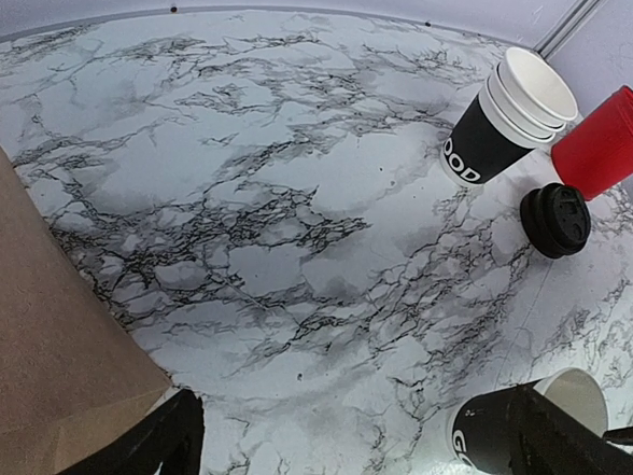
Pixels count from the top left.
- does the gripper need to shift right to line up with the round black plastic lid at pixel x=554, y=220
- yep
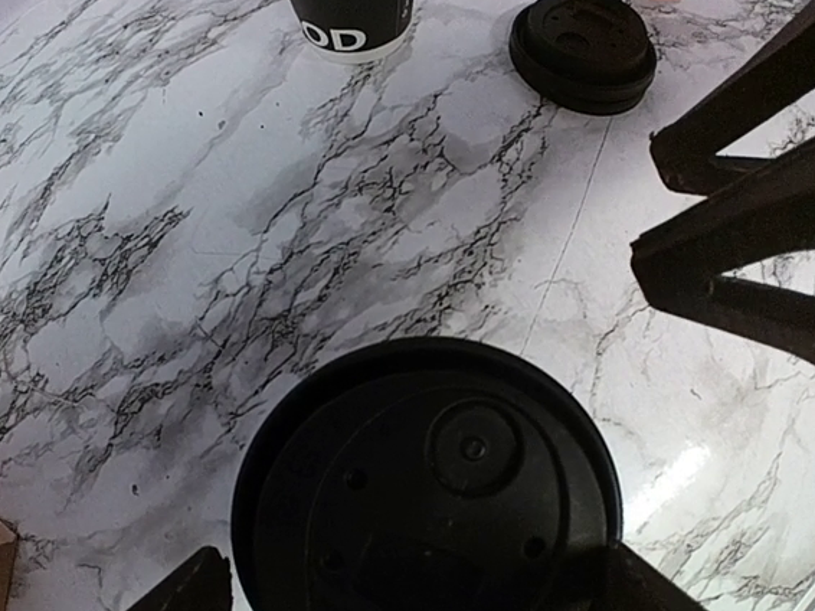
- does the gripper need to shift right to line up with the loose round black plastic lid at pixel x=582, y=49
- yep
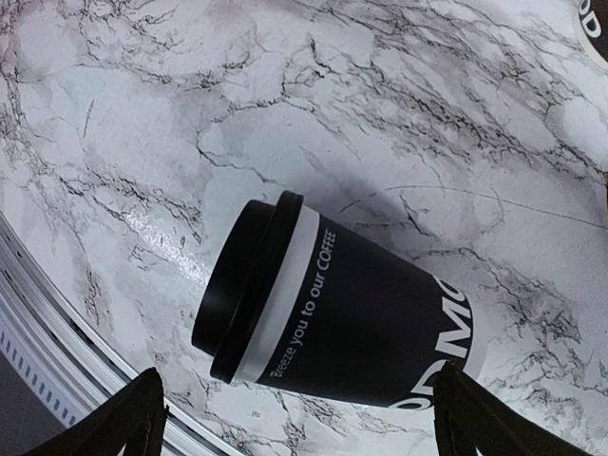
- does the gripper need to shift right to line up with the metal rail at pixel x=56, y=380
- nope
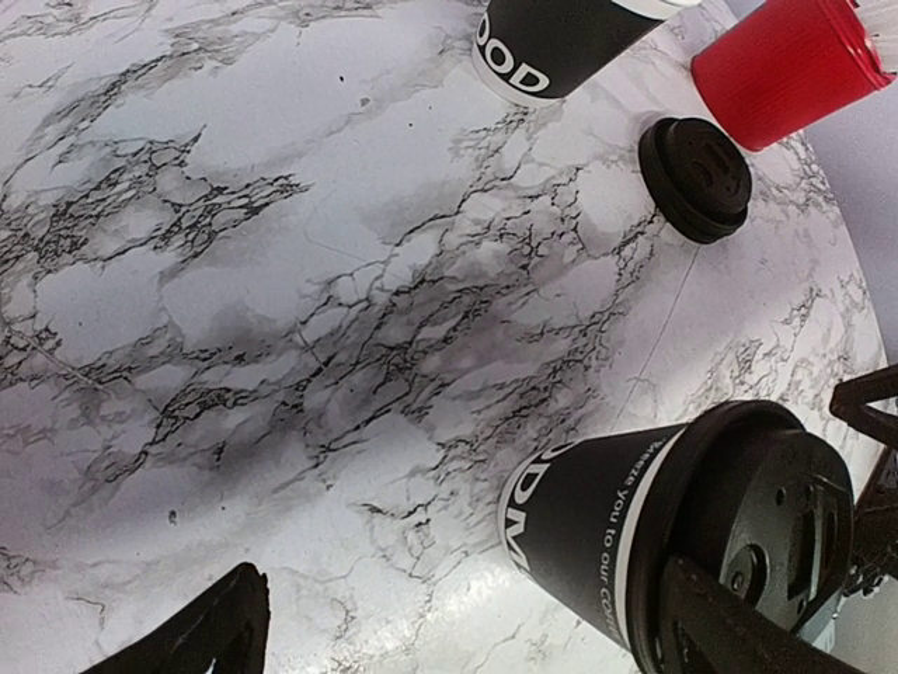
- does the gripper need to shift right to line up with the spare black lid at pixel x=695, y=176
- yep
